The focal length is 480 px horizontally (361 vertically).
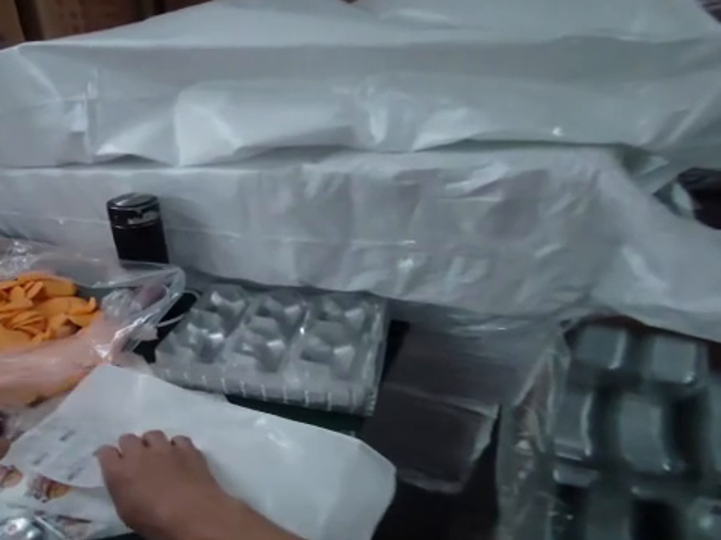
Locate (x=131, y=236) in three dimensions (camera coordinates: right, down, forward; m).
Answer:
(-0.256, -0.060, 0.539)

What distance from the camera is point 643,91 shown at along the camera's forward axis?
1.578 ft

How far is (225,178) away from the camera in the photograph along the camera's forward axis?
0.532 m

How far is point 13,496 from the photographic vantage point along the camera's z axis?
31.3 centimetres

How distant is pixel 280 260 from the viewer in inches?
23.09

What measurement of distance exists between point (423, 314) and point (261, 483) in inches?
13.08

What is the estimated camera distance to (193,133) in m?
0.546

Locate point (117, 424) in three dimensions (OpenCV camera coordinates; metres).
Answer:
(-0.211, 0.194, 0.400)

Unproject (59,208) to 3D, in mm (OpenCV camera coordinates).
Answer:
(-428, -137, 641)

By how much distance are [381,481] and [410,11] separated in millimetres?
681

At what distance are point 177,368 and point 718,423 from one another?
994 mm

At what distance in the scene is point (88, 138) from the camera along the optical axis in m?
0.542

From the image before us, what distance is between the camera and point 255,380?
0.467 meters

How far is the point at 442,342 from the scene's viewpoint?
671 millimetres

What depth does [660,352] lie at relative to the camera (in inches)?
47.01
